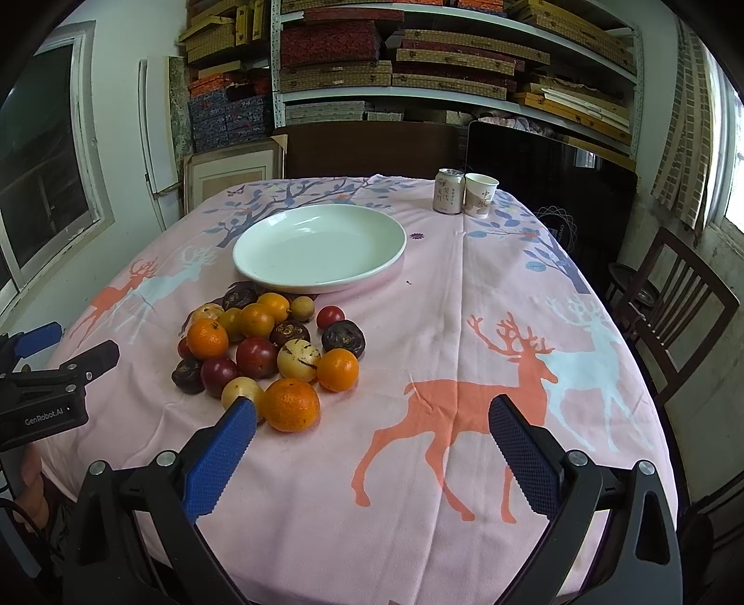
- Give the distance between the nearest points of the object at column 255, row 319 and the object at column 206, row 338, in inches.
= 0.7
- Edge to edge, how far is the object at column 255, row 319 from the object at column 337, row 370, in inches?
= 2.6
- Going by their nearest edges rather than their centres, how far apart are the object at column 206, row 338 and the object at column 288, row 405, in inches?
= 3.0
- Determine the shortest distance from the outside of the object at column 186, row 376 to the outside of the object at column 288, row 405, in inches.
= 3.2
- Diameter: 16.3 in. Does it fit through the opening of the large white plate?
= no
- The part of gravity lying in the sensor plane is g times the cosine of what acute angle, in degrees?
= 38
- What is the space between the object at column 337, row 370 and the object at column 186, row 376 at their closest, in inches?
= 4.6
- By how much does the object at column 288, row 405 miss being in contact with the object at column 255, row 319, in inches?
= 2.9
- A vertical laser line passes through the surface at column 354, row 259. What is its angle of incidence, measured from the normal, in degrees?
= 2
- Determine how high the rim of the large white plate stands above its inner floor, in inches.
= 1.1
